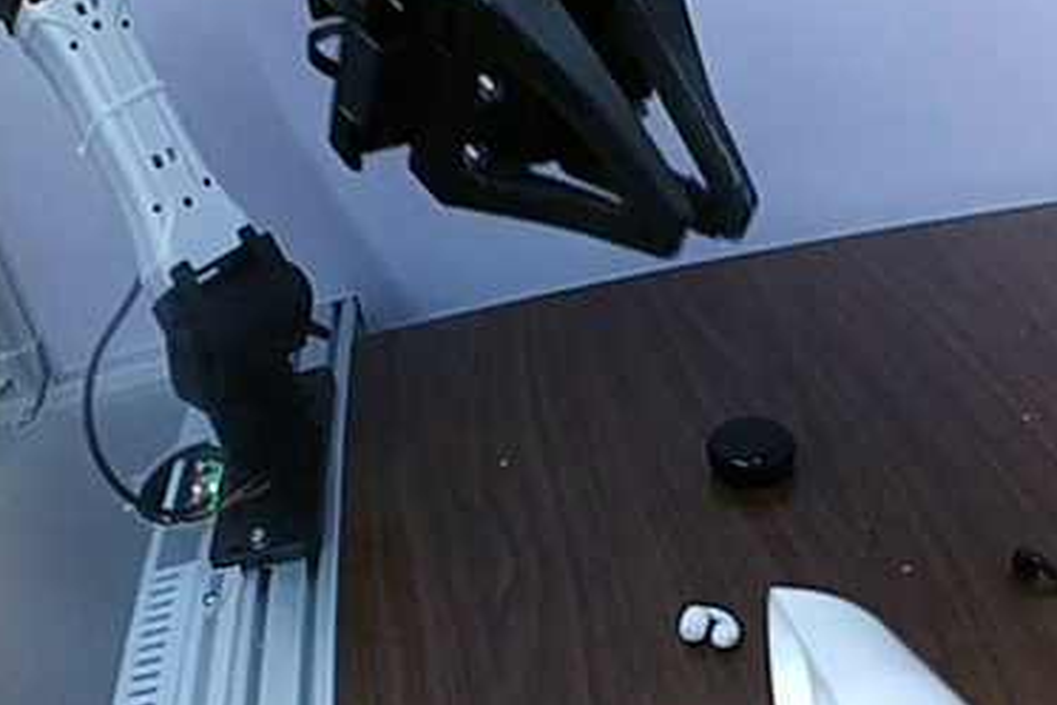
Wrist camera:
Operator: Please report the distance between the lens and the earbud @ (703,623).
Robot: It's 44 cm away.
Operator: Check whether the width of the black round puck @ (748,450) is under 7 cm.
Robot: Yep.
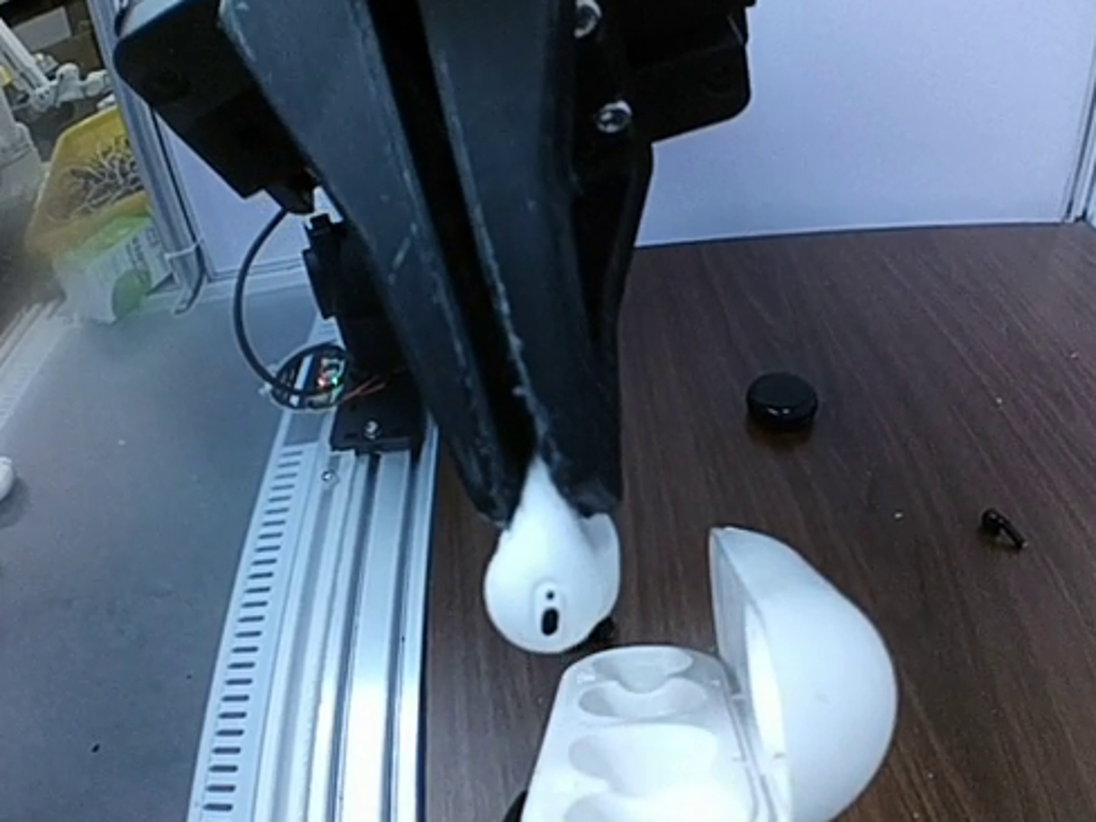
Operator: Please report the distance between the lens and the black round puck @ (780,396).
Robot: It's 52 cm away.
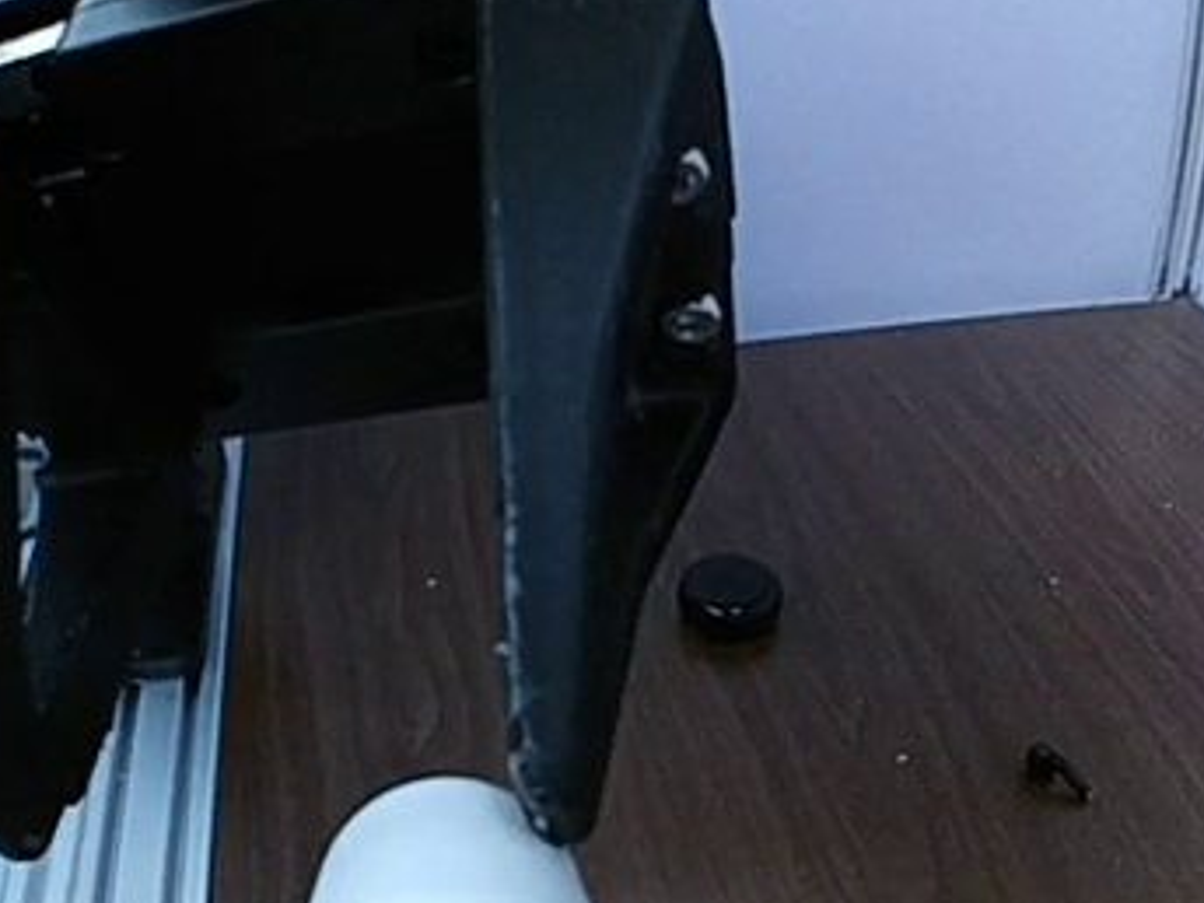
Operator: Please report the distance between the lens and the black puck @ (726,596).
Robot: It's 54 cm away.
